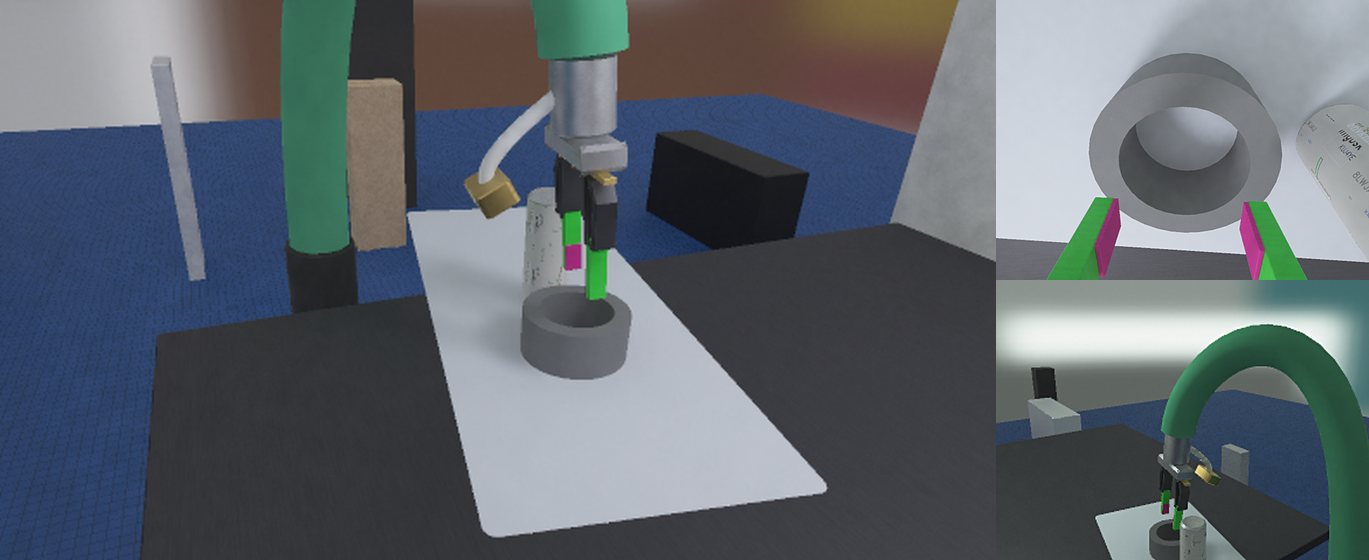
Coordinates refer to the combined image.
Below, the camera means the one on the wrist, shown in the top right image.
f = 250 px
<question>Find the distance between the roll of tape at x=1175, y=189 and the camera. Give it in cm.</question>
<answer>18.3 centimeters</answer>
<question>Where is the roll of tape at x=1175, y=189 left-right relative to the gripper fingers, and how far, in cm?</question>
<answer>0.5 centimeters to the left</answer>
